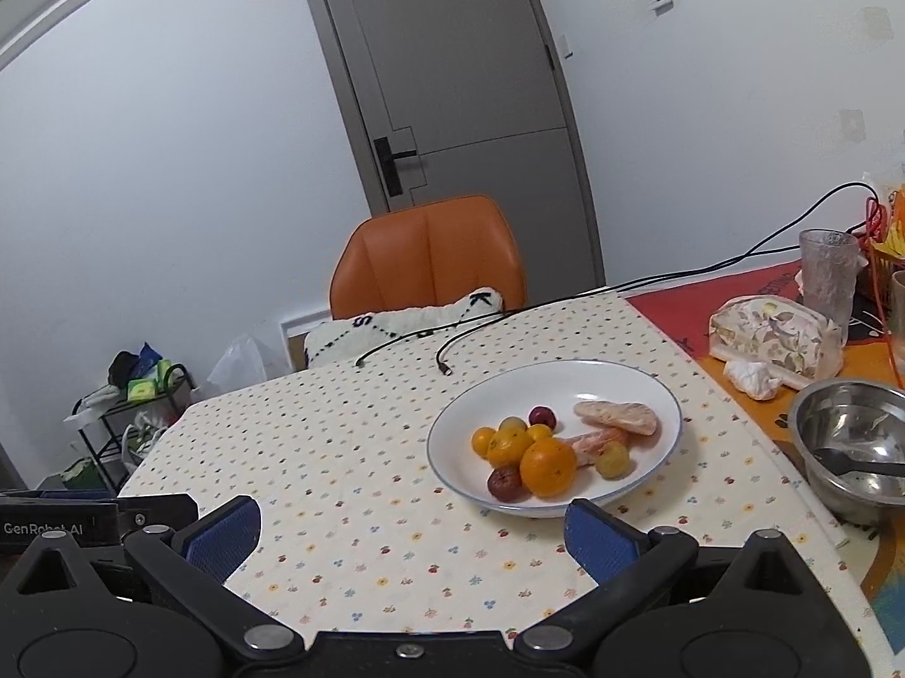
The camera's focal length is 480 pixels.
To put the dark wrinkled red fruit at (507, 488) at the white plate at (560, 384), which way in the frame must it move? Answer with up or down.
Up.
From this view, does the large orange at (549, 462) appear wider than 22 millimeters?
Yes.
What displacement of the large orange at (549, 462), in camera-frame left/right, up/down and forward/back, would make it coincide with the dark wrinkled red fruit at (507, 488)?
Left by 27 millimeters, then down by 20 millimeters, then forward by 13 millimeters.
